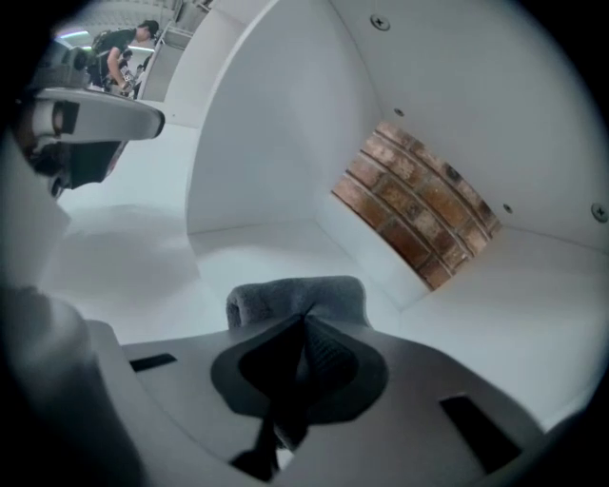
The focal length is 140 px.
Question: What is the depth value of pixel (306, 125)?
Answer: roughly 0.119 metres

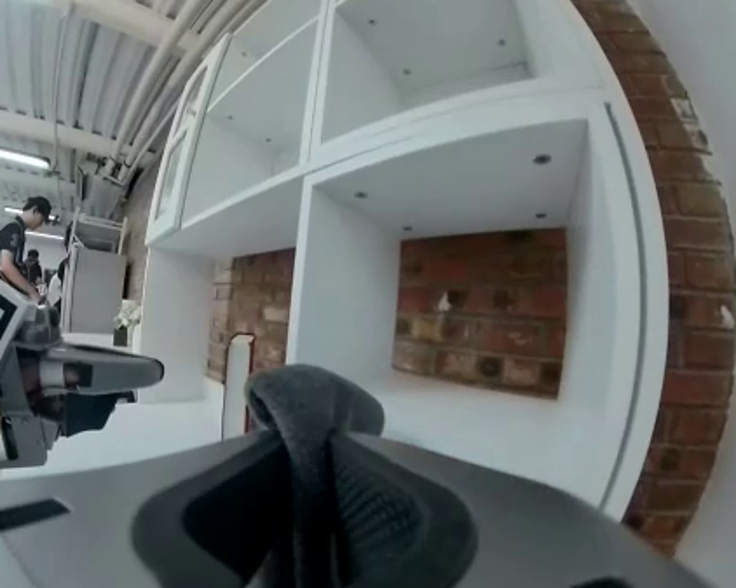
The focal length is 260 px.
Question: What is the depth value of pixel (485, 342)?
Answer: roughly 0.458 metres

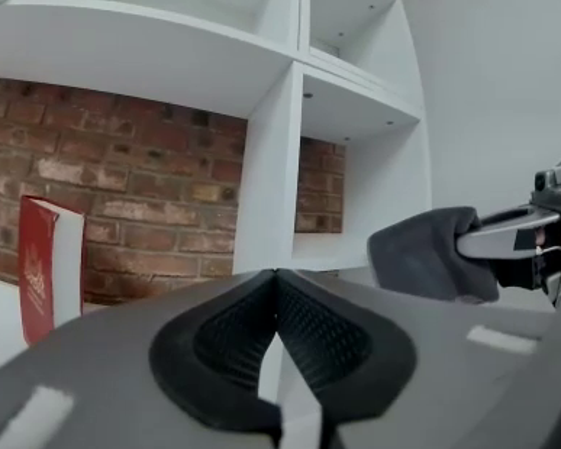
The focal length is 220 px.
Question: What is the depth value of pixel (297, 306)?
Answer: roughly 0.101 metres

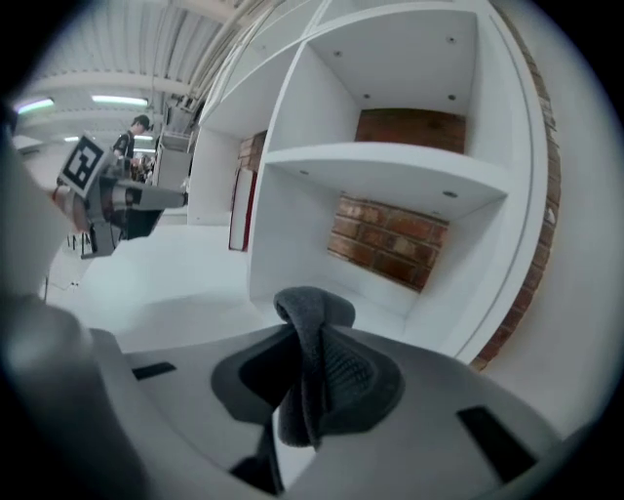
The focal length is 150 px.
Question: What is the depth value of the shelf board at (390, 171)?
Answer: roughly 0.108 metres

